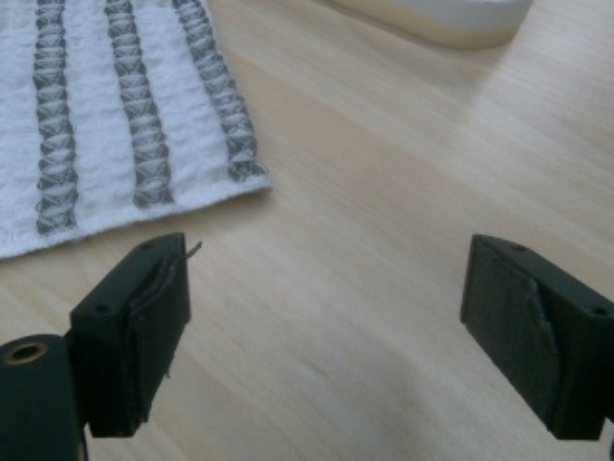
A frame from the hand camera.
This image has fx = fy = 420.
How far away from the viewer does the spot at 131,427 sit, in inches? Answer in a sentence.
From where the picture was taken, the spot at 131,427 is about 2.6 inches away.
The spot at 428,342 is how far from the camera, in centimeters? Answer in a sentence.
Measured from the camera, the spot at 428,342 is 13.4 centimeters away.
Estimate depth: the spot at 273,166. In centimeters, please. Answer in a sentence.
Relative to the camera, the spot at 273,166 sits at a depth of 16.9 centimeters.
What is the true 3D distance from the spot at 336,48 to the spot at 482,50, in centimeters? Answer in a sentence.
The distance of the spot at 336,48 from the spot at 482,50 is about 7.4 centimeters.
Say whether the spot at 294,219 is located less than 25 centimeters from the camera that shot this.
yes
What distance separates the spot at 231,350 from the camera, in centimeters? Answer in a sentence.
The spot at 231,350 lies at roughly 13.0 centimeters from the camera.
